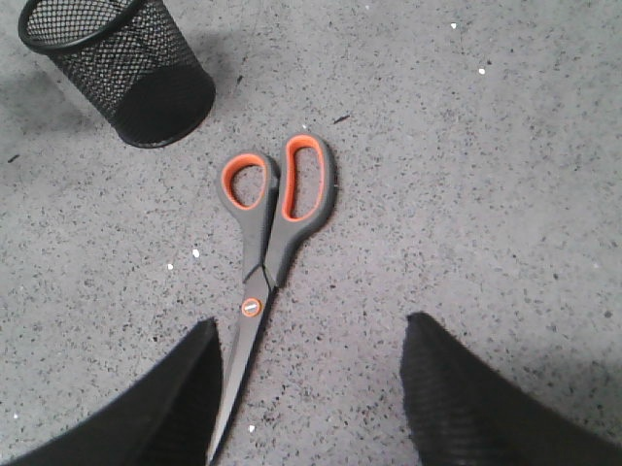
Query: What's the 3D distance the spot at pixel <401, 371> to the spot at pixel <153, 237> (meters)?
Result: 0.233 m
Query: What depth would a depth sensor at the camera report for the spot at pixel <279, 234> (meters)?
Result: 0.278 m
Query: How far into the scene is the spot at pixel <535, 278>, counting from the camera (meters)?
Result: 0.242 m
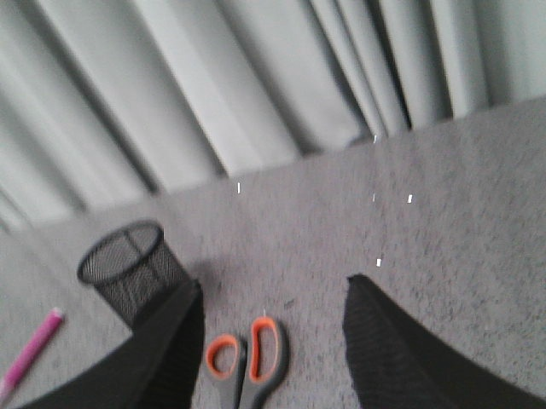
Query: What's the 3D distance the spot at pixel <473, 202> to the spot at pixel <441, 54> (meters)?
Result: 0.253 m
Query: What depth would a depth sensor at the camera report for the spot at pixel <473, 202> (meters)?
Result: 0.431 m
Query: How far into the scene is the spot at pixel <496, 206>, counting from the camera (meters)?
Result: 0.413 m
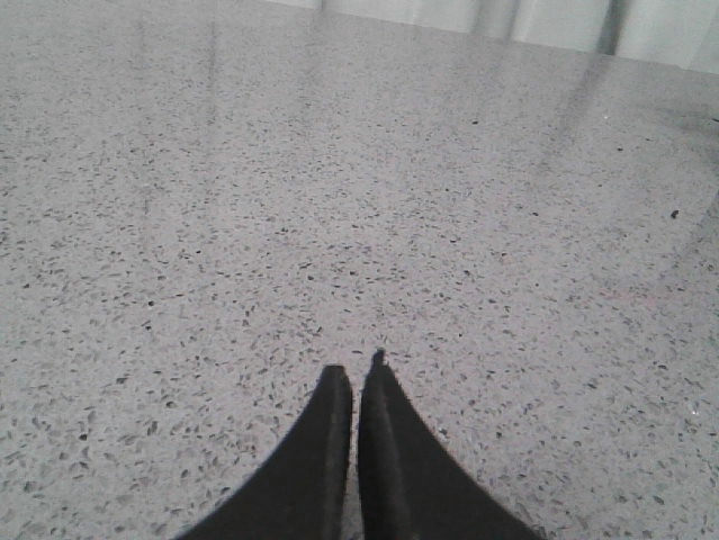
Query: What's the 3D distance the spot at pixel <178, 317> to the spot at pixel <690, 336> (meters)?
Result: 0.193 m
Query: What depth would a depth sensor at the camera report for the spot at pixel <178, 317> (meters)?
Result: 0.186 m
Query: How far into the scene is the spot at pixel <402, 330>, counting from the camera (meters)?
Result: 0.198 m
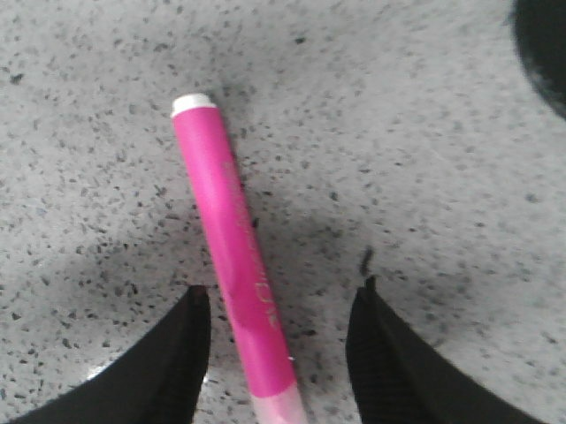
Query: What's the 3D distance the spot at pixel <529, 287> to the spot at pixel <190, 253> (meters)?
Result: 0.120 m
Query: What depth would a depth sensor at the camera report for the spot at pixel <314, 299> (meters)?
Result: 0.151 m
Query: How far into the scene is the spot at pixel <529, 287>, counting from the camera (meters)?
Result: 0.157 m
